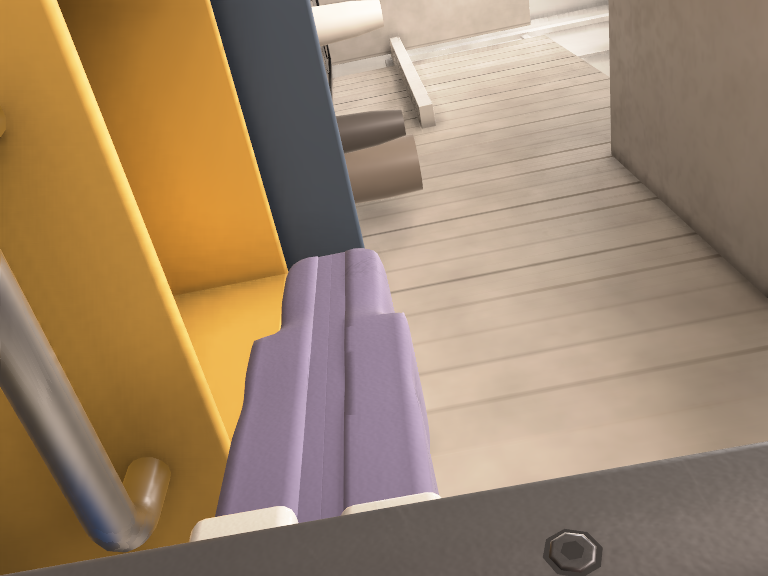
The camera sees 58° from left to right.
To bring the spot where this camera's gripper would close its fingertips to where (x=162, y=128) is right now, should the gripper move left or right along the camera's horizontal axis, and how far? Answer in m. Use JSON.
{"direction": "left", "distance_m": 0.095}

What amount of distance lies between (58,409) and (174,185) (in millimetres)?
210

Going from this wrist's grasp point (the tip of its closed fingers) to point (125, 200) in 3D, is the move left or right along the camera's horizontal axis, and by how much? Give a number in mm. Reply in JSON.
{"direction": "left", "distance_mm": 49}

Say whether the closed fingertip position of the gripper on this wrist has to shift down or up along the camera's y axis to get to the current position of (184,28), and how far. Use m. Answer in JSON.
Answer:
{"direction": "up", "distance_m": 0.115}

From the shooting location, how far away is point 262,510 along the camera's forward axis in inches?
3.19

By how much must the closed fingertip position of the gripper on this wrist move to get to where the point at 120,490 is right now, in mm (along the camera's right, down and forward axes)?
(-53, 47, 12)

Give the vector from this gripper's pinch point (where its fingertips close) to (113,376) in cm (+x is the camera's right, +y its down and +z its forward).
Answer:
(-6.1, 2.2, 2.7)

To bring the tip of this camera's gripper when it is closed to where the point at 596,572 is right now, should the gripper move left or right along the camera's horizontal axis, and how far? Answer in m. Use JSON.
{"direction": "right", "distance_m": 0.026}

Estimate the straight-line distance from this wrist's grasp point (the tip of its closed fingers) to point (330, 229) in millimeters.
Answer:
219

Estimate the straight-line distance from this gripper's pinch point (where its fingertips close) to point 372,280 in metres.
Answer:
0.021

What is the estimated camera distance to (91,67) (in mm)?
309

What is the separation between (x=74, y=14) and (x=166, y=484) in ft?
0.705

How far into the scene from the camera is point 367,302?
4.98 inches

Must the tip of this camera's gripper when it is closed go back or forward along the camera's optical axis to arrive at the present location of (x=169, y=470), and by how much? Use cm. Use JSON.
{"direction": "forward", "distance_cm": 4.4}

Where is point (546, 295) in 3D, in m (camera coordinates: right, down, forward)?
(0.256, 0.012, 1.093)

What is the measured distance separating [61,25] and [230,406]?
0.171 metres

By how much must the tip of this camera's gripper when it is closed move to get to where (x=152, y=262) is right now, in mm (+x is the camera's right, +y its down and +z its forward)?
(-46, -7, 12)

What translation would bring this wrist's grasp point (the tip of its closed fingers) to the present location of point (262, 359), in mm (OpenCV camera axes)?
(-11, 11, -37)

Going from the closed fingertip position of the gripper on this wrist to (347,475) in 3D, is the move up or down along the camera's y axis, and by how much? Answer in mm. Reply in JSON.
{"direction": "down", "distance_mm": 23}

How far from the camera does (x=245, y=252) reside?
14.17 inches
